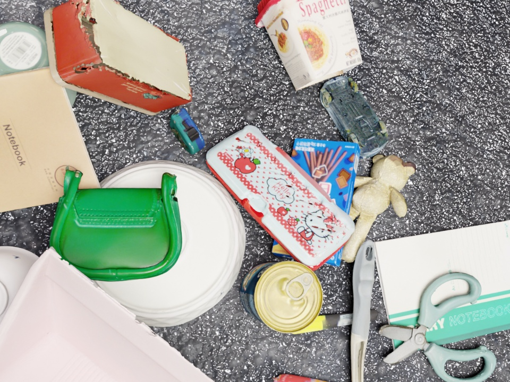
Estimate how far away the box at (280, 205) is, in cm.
58.8
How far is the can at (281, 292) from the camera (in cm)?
56.7
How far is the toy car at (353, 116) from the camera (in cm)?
66.6
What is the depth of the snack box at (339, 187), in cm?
62.1
